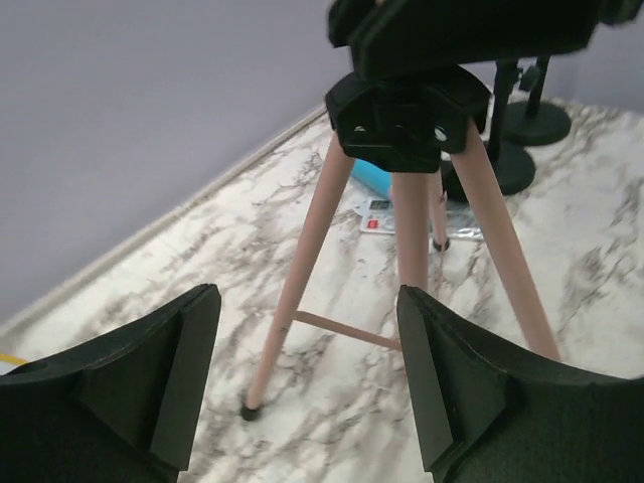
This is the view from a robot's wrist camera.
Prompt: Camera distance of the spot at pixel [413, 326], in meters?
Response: I'd estimate 0.126 m.

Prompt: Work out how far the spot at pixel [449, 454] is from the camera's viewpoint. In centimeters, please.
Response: 9.0 cm from the camera.

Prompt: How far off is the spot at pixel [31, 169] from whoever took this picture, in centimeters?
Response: 47.0 cm from the camera.

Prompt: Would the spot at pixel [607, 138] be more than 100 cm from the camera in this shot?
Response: No

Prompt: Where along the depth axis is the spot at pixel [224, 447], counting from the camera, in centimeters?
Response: Its depth is about 35.6 cm.

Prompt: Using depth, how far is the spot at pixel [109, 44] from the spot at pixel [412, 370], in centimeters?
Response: 53.5 cm or so.

